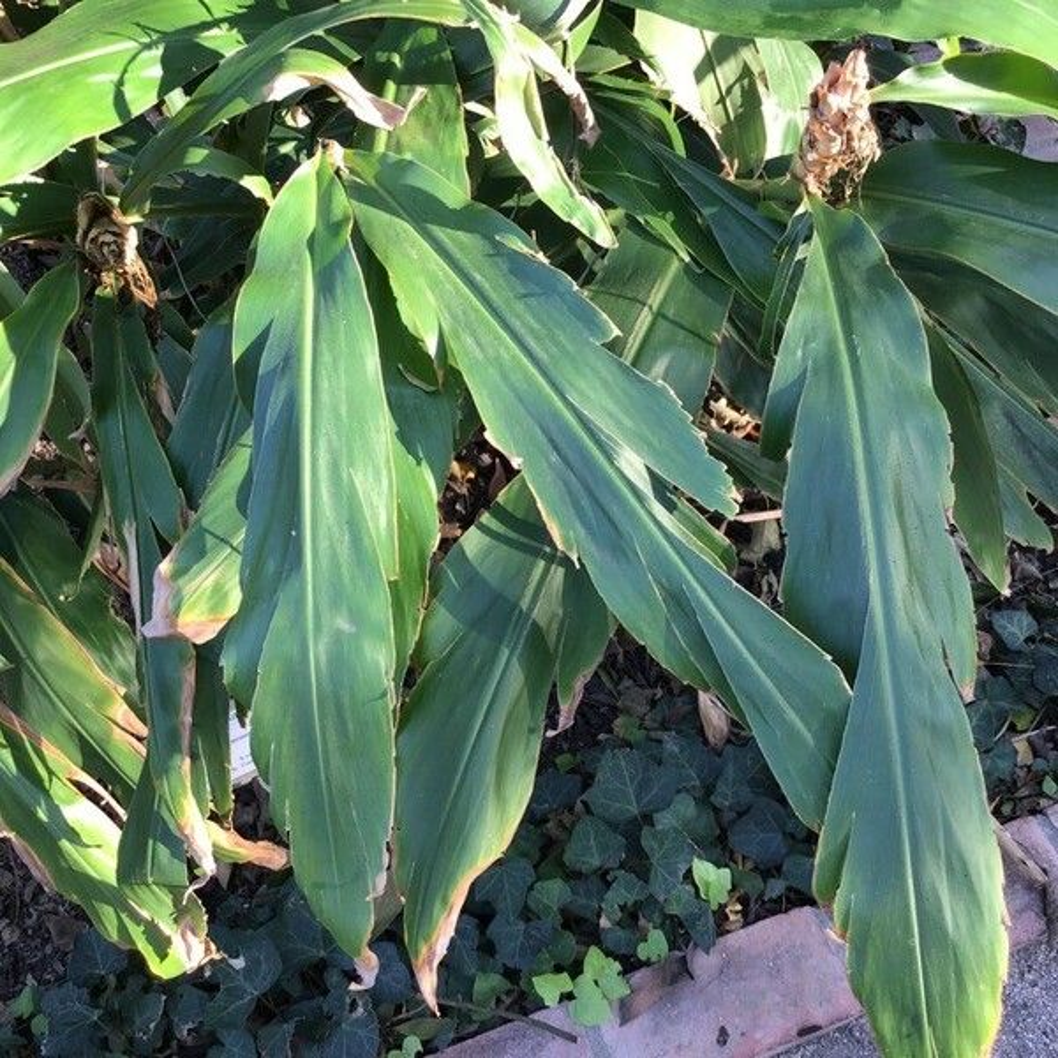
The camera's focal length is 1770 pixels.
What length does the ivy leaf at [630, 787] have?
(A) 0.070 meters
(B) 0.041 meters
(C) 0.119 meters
(A)
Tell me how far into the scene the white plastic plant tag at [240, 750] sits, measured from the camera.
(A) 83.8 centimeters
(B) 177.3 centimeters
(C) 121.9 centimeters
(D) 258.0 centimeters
(C)
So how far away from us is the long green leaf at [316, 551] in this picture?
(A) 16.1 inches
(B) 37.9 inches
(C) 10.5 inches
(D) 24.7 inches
(B)
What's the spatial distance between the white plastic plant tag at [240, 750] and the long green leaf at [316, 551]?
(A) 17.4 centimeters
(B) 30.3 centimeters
(B)
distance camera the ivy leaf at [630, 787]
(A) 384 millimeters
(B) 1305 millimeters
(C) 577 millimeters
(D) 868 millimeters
(B)
